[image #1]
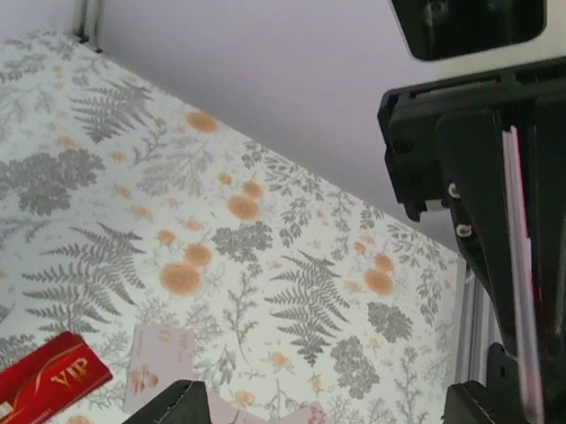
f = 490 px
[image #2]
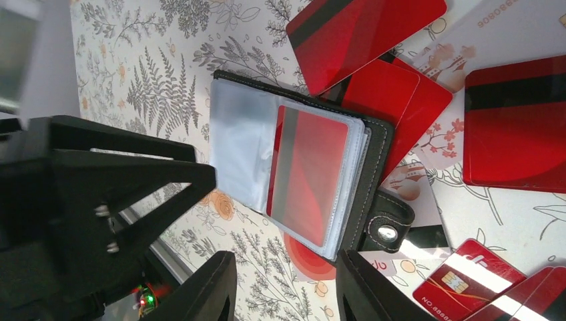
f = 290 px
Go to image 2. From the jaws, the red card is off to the right as seen in the photo.
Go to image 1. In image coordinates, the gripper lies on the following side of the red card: right.
